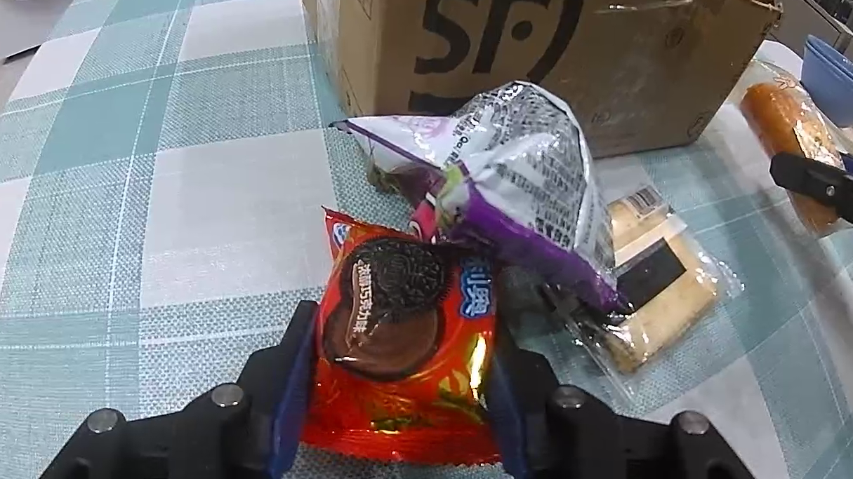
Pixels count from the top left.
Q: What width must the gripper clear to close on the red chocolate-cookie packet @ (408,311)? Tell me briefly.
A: Best guess: 4.1 cm.
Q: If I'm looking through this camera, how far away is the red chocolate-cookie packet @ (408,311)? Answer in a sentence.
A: Its depth is about 9.9 cm.
